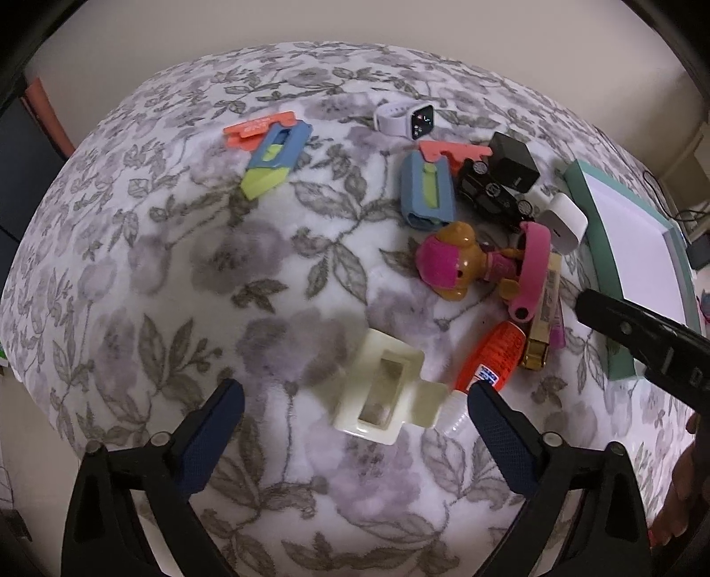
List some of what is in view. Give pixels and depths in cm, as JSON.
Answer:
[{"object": "orange glue tube", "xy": [493, 355], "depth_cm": 13.7}, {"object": "cream clip", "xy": [381, 386], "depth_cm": 14.9}, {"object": "bed", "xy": [132, 284], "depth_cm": 16.5}]

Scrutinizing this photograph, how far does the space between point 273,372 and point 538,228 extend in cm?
17.9

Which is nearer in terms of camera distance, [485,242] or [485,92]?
[485,242]

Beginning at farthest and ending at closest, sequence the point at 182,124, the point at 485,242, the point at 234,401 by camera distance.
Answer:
the point at 182,124 > the point at 485,242 > the point at 234,401

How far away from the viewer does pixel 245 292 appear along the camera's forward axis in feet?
0.541

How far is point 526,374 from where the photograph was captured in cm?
15.1

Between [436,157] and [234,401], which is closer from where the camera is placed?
[234,401]

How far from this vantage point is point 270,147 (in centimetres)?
18.8

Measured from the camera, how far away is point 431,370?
152 millimetres

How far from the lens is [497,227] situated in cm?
18.6

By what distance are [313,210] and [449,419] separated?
6.36 inches

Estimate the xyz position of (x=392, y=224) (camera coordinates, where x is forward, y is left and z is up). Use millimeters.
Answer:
(183, -27, 56)

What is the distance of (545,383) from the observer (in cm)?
14.9

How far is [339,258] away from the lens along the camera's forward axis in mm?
174

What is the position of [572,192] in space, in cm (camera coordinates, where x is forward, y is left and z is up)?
(20.4, -23.5, 12.1)

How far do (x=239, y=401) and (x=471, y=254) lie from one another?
5.36 inches

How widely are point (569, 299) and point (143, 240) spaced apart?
35.9 cm

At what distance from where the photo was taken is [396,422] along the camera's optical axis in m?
0.125
